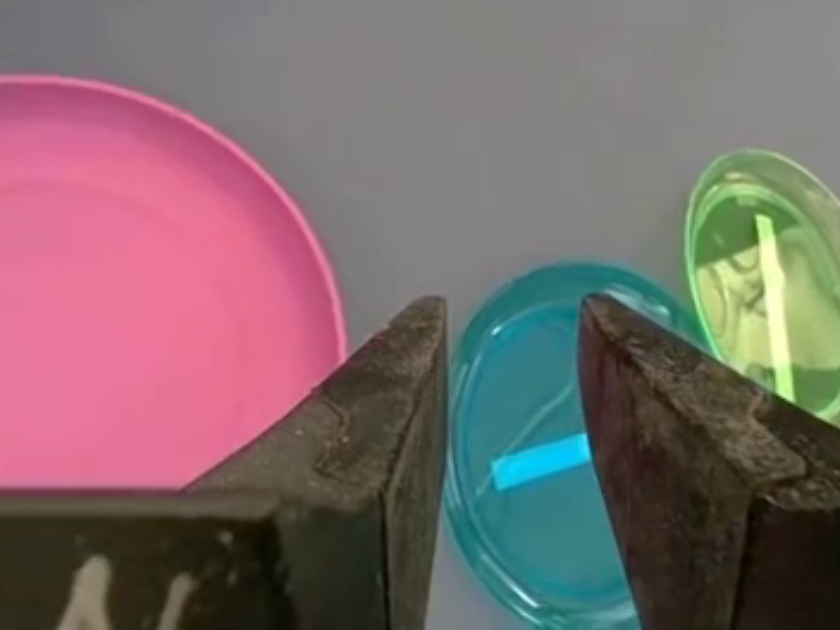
What's the spacing between the jaw tips and the blue plate at pixel (528, 521)?
[1] 447 millimeters [2] 217 millimeters
Answer: 2
With 79 millimeters more along my pointing direction, would I still be short of the pink plate at pixel (8, 299)?
[1] Yes [2] No
Answer: 1
Where's the pink plate at pixel (8, 299) relative to the claw, left or right?
[1] left [2] right
Answer: 1
